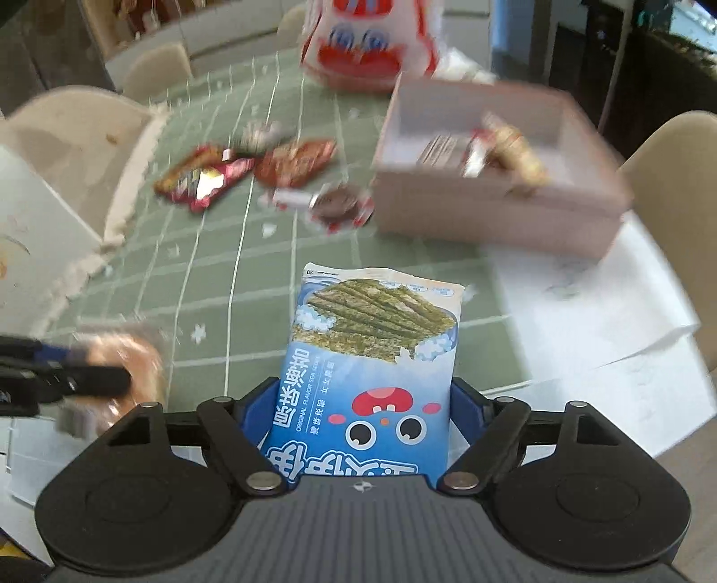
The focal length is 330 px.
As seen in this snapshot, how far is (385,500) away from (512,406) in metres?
0.05

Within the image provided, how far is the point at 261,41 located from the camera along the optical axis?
3.275ft

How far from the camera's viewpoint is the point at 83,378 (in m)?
0.12

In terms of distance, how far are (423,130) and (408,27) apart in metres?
0.16

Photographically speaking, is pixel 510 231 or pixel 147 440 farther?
pixel 510 231

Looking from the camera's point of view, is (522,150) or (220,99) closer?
(522,150)

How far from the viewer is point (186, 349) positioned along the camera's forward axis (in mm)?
230

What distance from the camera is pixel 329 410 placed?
0.11m

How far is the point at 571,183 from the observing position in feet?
0.95

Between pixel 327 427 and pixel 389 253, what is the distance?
0.17m

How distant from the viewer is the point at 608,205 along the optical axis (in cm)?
19.0

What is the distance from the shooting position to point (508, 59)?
2456 mm

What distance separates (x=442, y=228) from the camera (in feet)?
0.82

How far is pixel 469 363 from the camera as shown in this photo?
0.20 metres

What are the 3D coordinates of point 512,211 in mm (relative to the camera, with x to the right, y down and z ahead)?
(108, -67, 220)

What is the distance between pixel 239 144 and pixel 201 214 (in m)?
0.11

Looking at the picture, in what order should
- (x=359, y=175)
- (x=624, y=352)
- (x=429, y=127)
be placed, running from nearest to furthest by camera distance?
(x=624, y=352)
(x=359, y=175)
(x=429, y=127)

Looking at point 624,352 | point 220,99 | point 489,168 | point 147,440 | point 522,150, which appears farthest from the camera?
point 220,99

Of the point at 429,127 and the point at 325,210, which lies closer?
the point at 325,210

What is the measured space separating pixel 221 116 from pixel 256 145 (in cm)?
19.8

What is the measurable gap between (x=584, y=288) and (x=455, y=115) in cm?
24.6

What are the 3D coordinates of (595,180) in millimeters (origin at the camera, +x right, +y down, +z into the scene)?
(212, -112, 237)

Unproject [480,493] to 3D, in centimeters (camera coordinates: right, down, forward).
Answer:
(2.2, 3.5, 5.2)
